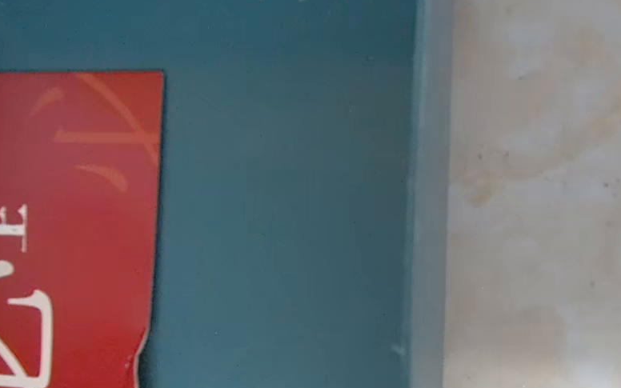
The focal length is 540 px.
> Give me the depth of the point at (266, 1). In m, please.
0.141 metres
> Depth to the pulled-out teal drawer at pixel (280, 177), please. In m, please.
0.136 metres
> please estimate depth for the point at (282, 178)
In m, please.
0.136 metres
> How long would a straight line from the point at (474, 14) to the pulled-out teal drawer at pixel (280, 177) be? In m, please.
0.065 metres
